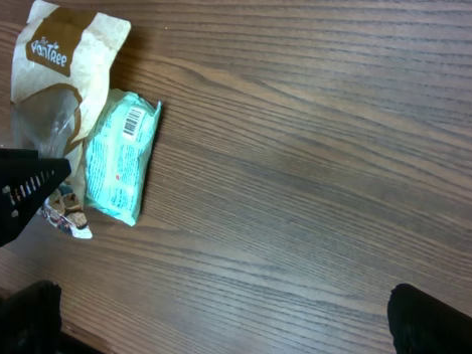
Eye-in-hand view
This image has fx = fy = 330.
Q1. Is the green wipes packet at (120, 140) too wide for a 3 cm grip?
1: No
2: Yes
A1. 2

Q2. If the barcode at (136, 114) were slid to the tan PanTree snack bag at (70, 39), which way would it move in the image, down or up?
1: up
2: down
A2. 1

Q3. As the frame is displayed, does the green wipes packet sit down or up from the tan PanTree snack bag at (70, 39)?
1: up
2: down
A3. 2

